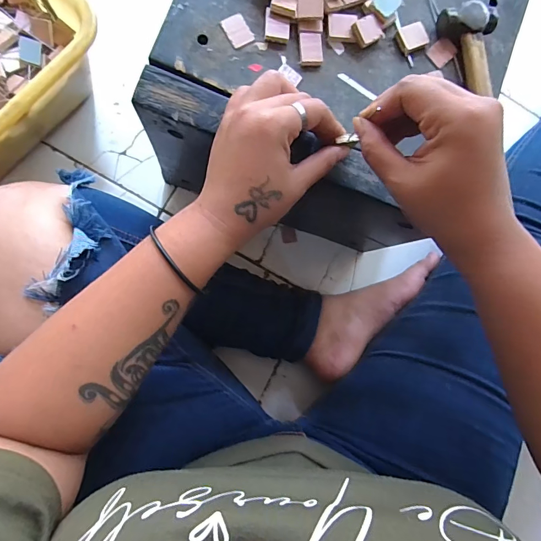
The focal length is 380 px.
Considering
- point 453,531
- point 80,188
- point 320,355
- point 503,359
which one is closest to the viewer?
point 453,531

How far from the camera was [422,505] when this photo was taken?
0.200m

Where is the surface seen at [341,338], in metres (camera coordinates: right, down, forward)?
(0.083, 0.080, 0.449)

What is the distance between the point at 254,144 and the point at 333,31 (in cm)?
14.1

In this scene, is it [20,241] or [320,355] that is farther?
[320,355]

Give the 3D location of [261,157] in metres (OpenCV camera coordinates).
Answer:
(-0.006, -0.072, 0.246)

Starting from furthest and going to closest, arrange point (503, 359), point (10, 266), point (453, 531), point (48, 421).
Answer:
1. point (10, 266)
2. point (503, 359)
3. point (48, 421)
4. point (453, 531)

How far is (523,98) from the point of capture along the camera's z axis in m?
0.609

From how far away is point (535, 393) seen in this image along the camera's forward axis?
24.2 cm

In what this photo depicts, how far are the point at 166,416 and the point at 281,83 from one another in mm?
285

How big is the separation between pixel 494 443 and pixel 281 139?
1.100 ft

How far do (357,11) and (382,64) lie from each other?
4.8cm

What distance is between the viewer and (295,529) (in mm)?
177

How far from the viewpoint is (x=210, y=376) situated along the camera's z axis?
0.381 m

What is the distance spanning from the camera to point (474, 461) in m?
0.352

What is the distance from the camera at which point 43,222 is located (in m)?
0.325

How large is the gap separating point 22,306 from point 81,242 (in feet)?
0.219

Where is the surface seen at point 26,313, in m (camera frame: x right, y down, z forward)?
(-0.195, 0.035, 0.306)

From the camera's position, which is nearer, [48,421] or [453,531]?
[453,531]

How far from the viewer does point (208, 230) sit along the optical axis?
10.16 inches

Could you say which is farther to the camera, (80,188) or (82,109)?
(82,109)

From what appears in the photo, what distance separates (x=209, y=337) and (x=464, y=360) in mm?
273

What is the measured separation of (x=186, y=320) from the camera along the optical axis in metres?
0.439
